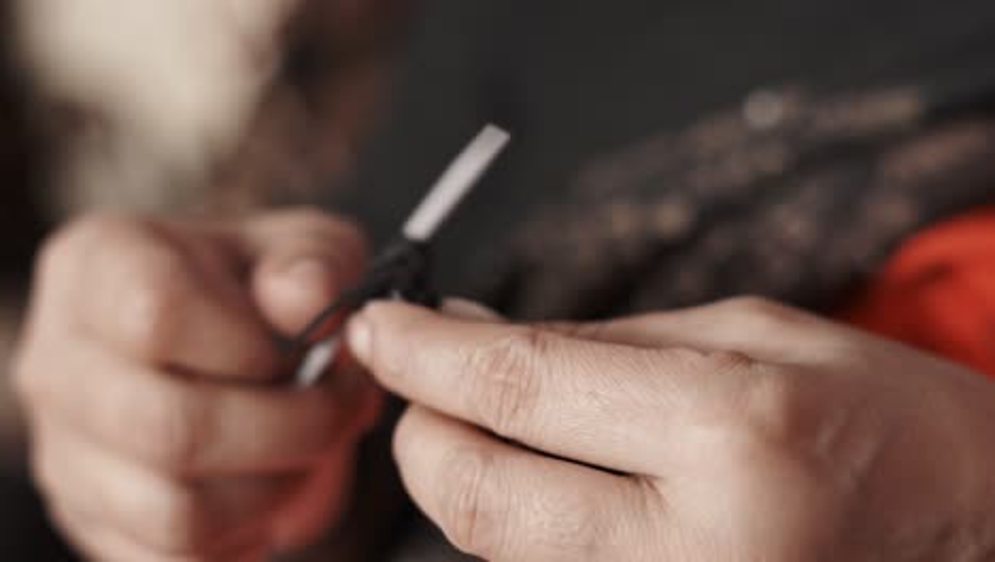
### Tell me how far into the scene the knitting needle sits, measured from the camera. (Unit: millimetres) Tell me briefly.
Roughly 276 mm.

